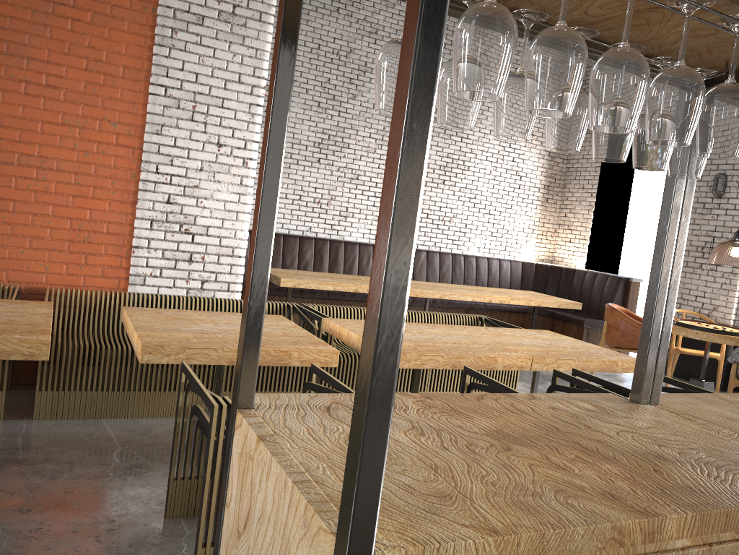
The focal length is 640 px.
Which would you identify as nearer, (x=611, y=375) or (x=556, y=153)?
(x=611, y=375)

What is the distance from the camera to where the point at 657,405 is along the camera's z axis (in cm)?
185

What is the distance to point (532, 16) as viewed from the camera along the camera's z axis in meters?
1.37

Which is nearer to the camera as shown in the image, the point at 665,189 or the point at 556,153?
the point at 665,189

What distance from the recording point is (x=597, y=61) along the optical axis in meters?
1.13

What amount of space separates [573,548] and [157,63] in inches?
174

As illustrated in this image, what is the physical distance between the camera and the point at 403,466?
1.13 meters

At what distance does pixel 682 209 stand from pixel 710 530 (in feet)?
3.22

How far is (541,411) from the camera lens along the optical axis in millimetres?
1619

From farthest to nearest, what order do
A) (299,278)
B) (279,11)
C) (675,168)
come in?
(299,278) → (675,168) → (279,11)

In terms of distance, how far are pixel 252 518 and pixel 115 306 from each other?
12.1ft

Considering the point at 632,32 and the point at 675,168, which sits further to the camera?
the point at 675,168

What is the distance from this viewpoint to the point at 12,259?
4.33 meters

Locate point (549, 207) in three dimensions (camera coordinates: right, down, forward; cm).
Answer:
(303, -95, 1078)

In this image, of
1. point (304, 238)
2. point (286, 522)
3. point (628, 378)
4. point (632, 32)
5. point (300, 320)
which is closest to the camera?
point (286, 522)

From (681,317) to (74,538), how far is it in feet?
25.1

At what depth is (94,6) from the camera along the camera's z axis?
14.3 feet

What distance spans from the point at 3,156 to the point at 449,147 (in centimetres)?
673

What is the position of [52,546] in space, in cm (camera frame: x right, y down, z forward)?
(-127, 113, 257)

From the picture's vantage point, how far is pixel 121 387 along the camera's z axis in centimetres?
407

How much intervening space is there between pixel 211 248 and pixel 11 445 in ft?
6.31

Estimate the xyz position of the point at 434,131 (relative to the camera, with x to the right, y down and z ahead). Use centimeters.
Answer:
(97, -201, 965)

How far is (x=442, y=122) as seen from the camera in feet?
4.34
